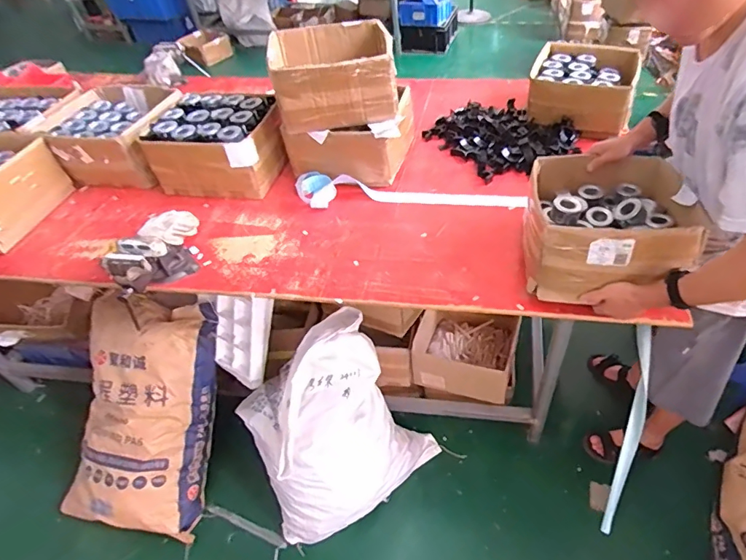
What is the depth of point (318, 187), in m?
1.298
